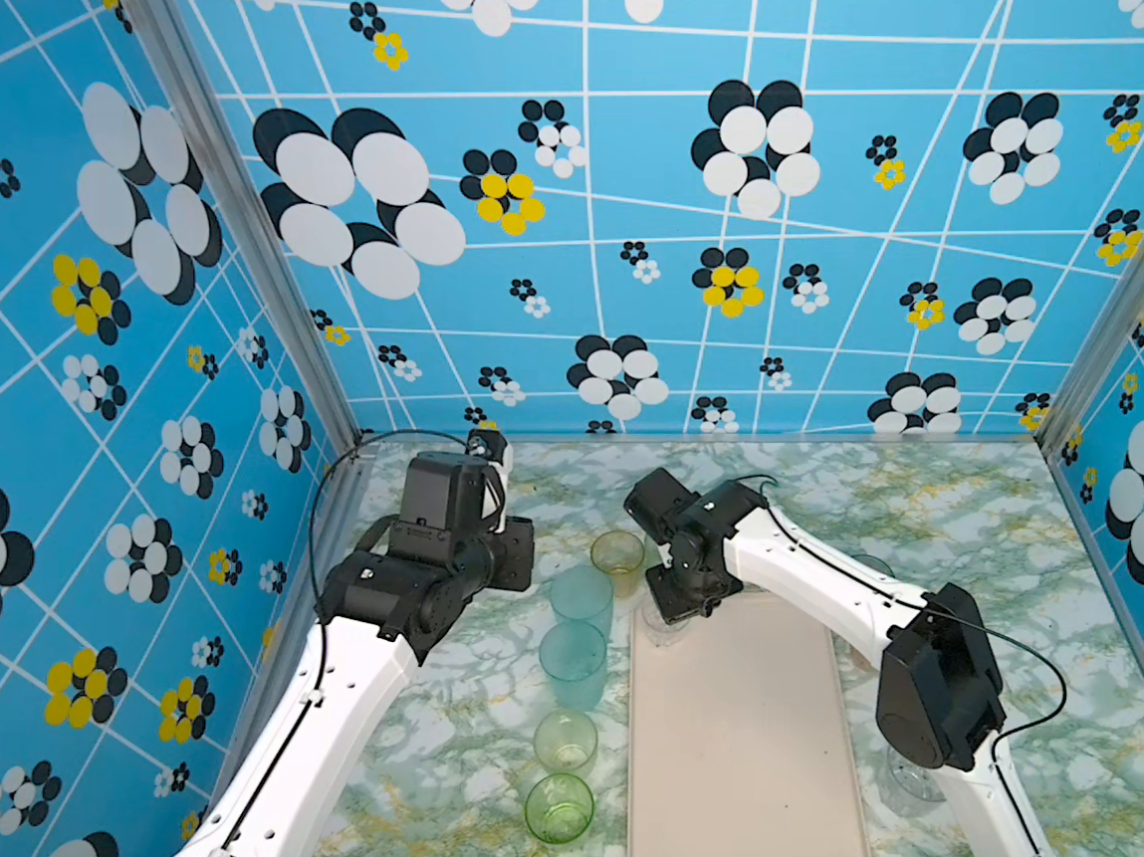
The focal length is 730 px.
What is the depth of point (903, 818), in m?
0.843
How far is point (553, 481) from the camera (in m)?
1.172
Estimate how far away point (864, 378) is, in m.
1.186
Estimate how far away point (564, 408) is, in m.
1.221
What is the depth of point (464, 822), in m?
0.845
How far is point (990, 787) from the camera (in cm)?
59.7
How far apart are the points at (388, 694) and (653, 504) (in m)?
0.350
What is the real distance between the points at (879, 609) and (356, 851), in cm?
64.9
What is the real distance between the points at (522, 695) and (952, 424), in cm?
83.9
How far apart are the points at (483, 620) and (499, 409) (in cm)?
38.5
